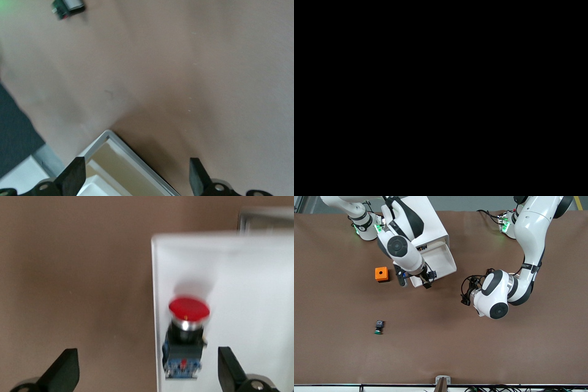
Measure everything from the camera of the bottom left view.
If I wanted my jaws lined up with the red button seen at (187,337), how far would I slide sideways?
31 millimetres right, more or less.
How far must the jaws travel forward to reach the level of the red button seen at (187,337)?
Roughly 43 millimetres.
